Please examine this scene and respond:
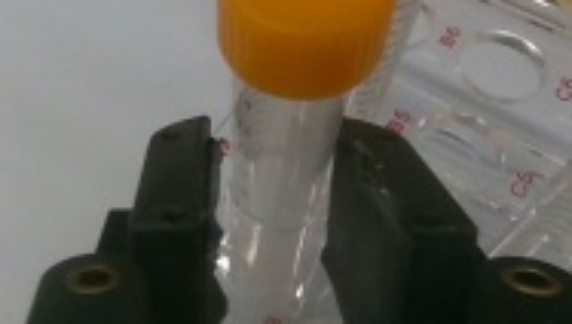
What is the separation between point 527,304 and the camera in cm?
6.9

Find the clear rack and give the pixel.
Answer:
[542,99]

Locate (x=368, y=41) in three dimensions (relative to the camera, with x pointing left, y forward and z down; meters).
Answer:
(-0.007, 0.063, -0.011)

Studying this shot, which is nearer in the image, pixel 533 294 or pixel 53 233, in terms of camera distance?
pixel 533 294

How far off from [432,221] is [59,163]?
0.480 ft

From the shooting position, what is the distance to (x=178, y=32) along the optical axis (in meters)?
0.225

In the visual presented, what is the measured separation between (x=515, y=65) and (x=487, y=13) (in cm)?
1.3

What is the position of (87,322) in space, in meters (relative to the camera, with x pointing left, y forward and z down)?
(0.019, 0.062, 0.015)

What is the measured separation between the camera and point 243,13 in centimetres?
6.1

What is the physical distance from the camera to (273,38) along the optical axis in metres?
0.060

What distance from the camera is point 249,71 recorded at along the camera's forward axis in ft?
0.215

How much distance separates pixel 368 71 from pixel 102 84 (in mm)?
159

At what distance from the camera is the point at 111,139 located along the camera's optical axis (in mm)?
201

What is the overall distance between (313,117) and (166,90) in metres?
0.146

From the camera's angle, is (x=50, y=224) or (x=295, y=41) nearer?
(x=295, y=41)

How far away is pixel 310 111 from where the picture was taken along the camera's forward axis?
7.3 cm

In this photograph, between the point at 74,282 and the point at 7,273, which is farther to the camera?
the point at 7,273

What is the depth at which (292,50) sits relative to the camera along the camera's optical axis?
0.061m
